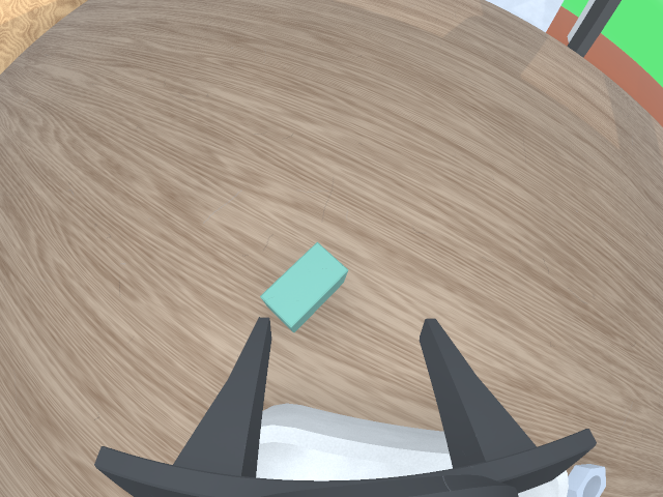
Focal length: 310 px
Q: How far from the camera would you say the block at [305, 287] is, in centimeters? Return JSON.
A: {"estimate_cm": 15.1}
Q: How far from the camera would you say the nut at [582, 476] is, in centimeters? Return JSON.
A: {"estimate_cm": 12.3}
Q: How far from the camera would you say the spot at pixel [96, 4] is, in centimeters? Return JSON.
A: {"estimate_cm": 33.0}
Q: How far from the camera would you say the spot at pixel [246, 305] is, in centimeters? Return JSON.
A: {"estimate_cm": 17.1}
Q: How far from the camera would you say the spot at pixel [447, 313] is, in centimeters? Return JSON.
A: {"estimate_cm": 17.7}
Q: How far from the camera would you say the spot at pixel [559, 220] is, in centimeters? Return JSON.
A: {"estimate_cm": 20.9}
